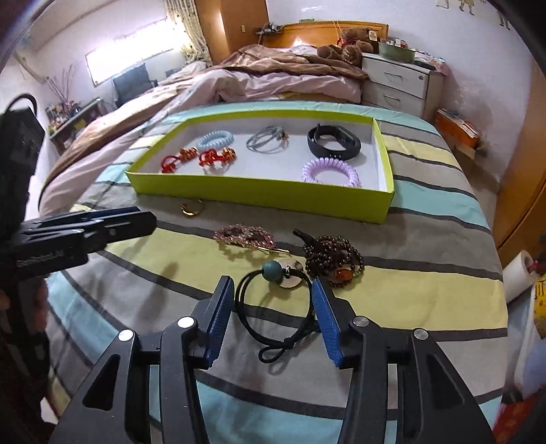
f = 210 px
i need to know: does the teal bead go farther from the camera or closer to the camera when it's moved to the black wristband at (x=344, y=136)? farther
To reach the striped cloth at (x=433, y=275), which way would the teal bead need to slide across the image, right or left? right
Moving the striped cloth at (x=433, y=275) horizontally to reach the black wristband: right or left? left
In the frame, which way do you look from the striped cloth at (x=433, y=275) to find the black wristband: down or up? up
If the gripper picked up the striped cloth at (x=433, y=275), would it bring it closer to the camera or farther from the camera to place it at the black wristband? farther
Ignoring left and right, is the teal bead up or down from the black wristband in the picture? down
